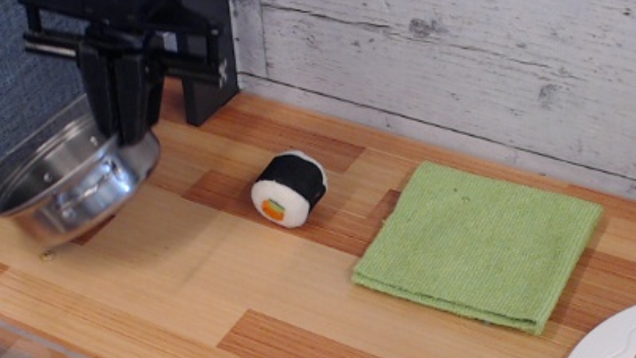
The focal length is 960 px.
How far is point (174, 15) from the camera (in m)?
0.461
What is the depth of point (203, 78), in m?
0.468
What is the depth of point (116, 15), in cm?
45.0
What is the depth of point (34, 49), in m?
0.479
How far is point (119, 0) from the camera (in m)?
0.445
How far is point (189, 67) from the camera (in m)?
0.466
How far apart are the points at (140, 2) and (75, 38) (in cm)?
4.7
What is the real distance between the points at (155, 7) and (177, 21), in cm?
1.9
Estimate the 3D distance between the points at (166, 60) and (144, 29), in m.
0.020
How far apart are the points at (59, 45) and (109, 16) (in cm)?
3.9
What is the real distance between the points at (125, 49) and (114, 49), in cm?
0.5
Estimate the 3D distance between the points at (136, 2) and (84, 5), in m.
0.026
